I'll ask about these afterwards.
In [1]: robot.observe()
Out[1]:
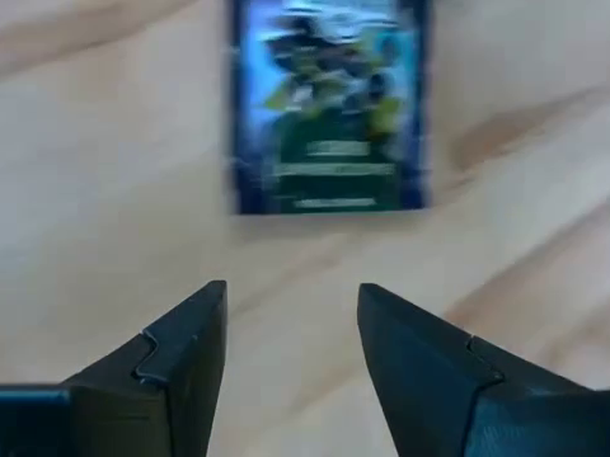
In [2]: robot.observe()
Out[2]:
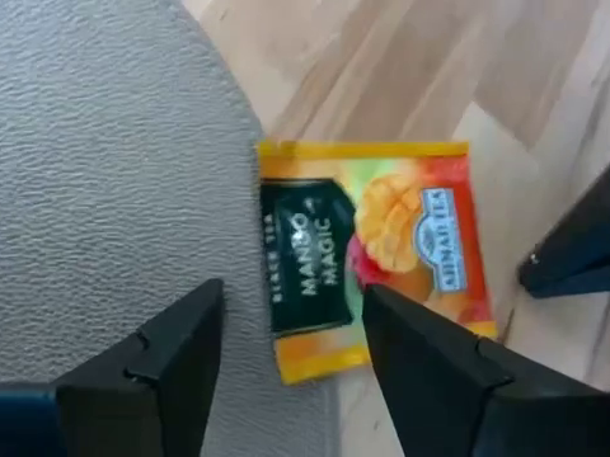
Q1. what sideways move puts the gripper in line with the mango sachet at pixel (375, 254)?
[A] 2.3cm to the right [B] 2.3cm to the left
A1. A

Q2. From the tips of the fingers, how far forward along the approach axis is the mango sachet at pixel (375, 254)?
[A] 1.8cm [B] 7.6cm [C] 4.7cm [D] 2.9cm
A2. A

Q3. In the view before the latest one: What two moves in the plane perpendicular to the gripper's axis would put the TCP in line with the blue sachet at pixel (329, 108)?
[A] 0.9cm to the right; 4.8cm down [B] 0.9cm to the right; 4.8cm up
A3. B

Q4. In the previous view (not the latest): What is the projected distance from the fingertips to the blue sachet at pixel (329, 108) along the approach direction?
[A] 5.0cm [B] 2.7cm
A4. B

